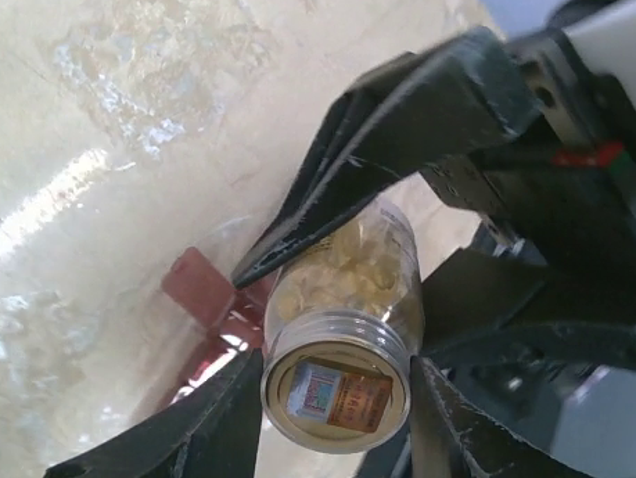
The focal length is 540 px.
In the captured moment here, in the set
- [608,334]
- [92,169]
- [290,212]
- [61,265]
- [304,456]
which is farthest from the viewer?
[304,456]

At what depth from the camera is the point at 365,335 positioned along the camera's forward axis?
137 mm

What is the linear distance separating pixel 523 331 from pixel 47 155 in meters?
0.248

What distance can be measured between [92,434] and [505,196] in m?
0.225

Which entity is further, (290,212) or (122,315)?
(122,315)

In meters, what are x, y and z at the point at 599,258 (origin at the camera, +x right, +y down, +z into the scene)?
(0.076, 0.005, 0.139)

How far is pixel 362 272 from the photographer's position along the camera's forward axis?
0.164 meters

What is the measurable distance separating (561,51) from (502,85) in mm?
21

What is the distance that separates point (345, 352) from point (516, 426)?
1.130 feet

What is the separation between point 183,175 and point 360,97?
0.574ft

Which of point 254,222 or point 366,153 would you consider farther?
point 254,222

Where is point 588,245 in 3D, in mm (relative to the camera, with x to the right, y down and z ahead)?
(73, 2, 139)

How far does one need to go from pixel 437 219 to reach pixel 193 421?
14.53 inches

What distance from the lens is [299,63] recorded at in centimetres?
39.6

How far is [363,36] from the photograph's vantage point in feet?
1.445

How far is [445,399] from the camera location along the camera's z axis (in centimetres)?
10.3

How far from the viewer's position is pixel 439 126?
12.2cm

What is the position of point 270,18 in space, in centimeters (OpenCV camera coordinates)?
(-3.2, -15.4, 39.1)

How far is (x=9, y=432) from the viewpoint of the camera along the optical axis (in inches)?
9.76

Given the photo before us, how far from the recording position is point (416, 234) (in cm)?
42.0

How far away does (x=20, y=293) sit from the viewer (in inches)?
10.43

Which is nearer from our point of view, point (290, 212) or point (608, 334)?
point (608, 334)

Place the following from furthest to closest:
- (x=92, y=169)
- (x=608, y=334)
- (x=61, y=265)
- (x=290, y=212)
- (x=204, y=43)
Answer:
(x=204, y=43) → (x=92, y=169) → (x=61, y=265) → (x=290, y=212) → (x=608, y=334)
